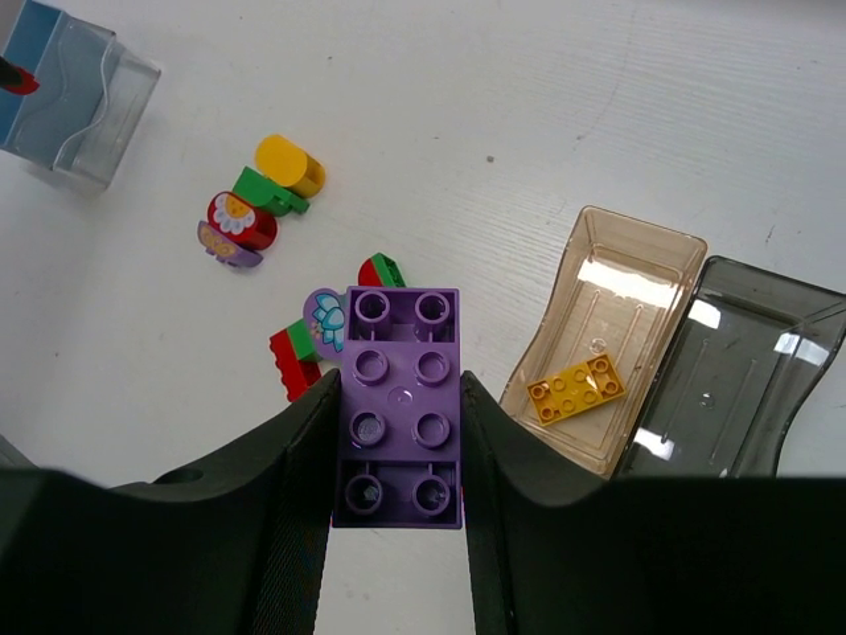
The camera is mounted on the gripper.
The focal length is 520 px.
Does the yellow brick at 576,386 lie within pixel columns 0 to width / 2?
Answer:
No.
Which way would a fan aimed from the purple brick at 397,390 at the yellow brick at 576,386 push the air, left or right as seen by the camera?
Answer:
Right.
